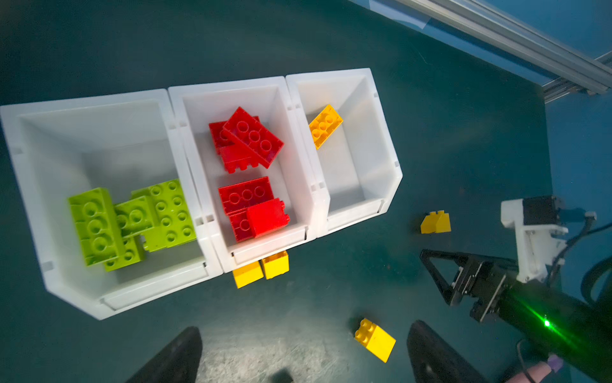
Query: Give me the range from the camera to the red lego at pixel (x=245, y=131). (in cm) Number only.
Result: 25.0
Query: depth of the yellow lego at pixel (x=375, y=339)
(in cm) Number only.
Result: 29.3
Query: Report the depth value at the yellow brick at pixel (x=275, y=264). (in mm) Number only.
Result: 266
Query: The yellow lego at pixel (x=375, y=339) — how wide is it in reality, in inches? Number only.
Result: 1.2
